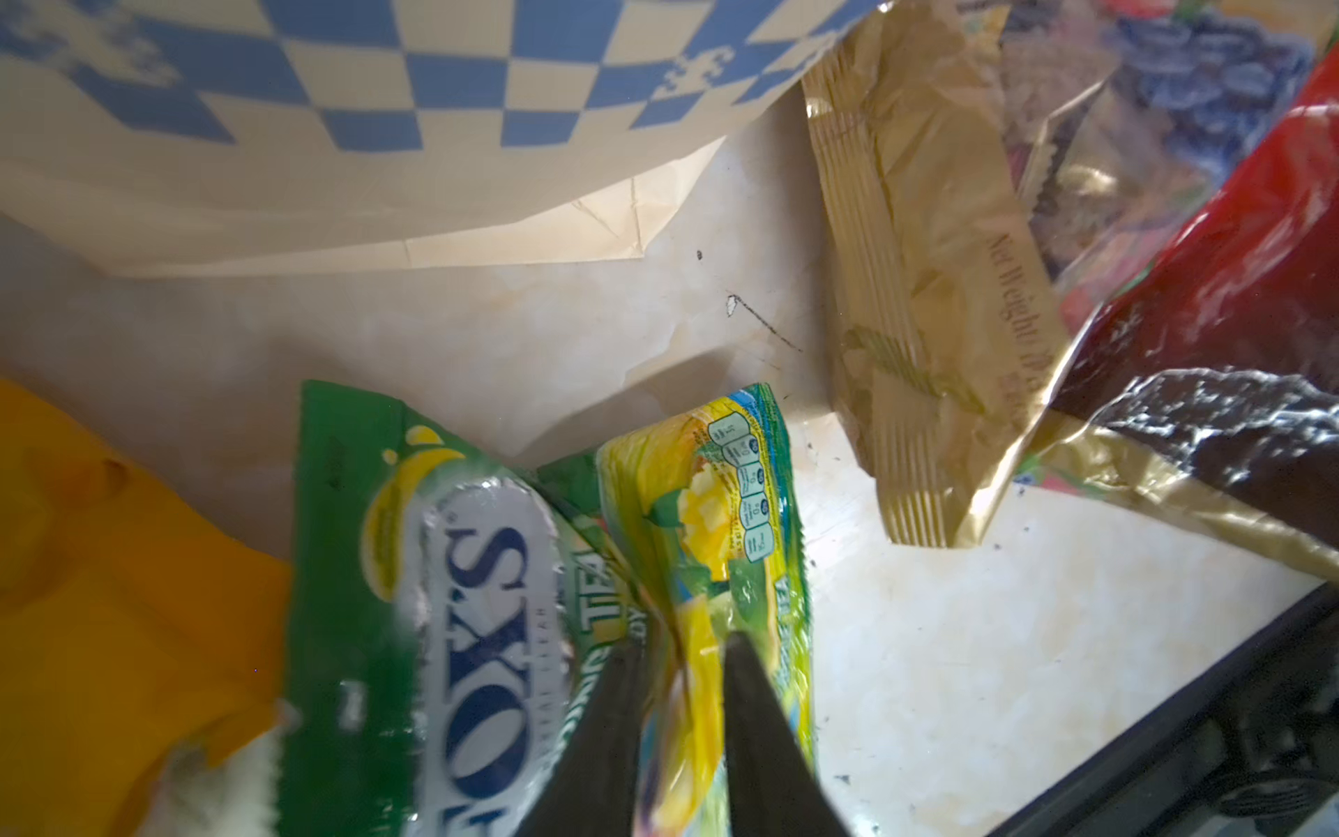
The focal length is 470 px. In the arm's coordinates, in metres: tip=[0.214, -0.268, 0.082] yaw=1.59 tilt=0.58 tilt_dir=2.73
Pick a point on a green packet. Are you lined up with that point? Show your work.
Green packet: at (476, 577)
Spot straight below the gripper: (656, 629)
Error right in the picture ≈ -0.041 m
Error up in the picture ≈ 0.016 m
Picture right, in the arm's axes = (cos(yaw), sin(yaw)) = (cos(1.59), sin(1.59)) = (-0.019, 1.000)
Picture up, in the arm's axes = (-sin(yaw), cos(yaw)) = (-1.000, -0.019)
Move = error right × picture right + error up × picture up = -0.041 × (-0.019, 1.000) + 0.016 × (-1.000, -0.019) = (-0.015, -0.041) m
Target = tip + move = (0.214, -0.268) + (-0.015, -0.041) = (0.199, -0.309) m
Length of the move = √((-0.015)² + (-0.041)²) = 0.044 m
Lined up (within 0.02 m)? 0.044 ≥ 0.02, so no
